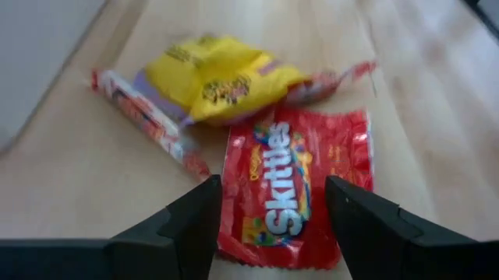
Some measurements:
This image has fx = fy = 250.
- After the wrist spins the camera half a turn around its viewing axis, where would the shiny red packet located at (300, 187) be relative to the yellow packet located at (222, 78): right or left?
- left
- If you swept your eyes up from the bottom edge of the picture, which of the shiny red packet located at (300, 187) or the yellow packet located at (222, 78) would you come to first?
- the shiny red packet
- From the viewpoint of someone standing in front of the camera but facing toward the lens, on which side, right or left, does the shiny red packet located at (300, 187) sit relative to the yellow packet located at (222, 78)?
- left
